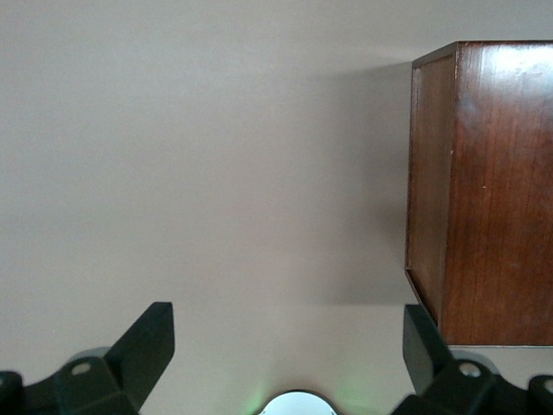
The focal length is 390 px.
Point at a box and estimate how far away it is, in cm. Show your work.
Location: (532, 193)
Endpoints: (518, 41), (518, 344)
Size in the image = 344 - 41 = 303 px
True size: about 33.9 cm
Depth = focal length * true size / size in the image = 390 * 33.9 / 303 = 43.6 cm
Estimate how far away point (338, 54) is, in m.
0.603
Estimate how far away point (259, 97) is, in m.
0.620
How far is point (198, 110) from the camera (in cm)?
62.7
